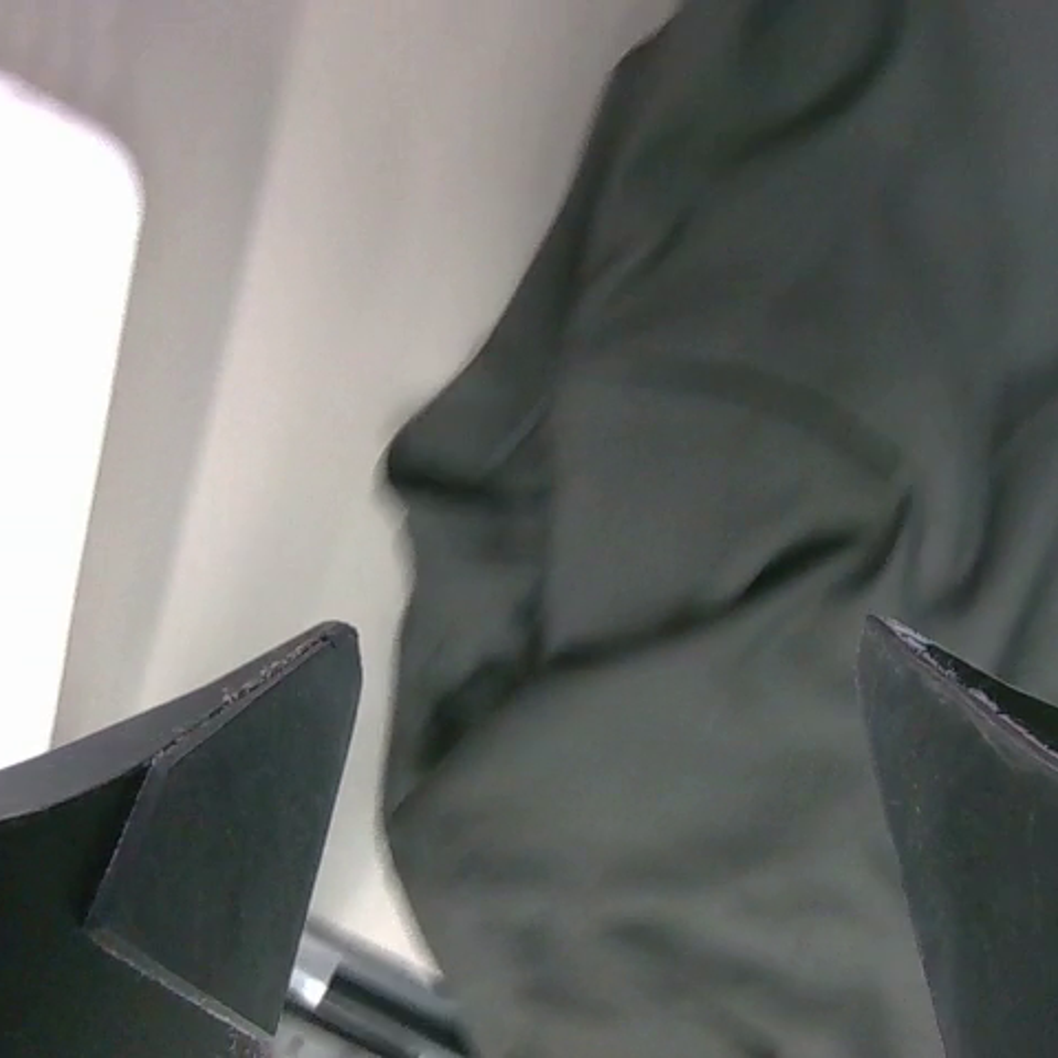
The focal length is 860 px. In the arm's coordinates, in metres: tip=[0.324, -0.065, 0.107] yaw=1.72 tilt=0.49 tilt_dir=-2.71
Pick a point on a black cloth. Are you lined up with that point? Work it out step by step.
Black cloth: pixel (898, 320)
Going straight down, the gripper lands at: (653, 483)
Offset right in the image ≈ 0.055 m
Offset up in the image ≈ 0.043 m
Image right, in the arm's axes = (cos(yaw), sin(yaw)) = (cos(1.72), sin(1.72)) = (-0.149, 0.989)
Image up, in the arm's axes = (-sin(yaw), cos(yaw)) = (-0.989, -0.149)
Move = offset right · image right + offset up · image up = 0.055 · (-0.149, 0.989) + 0.043 · (-0.989, -0.149) = (-0.051, 0.048) m
New position = tip + move = (0.324, -0.065) + (-0.051, 0.048) = (0.273, -0.017) m
Distance to move = √((-0.051)² + 0.048²) = 0.070 m
Lined up (within 0.02 m)? 0.070 ≥ 0.02, so no
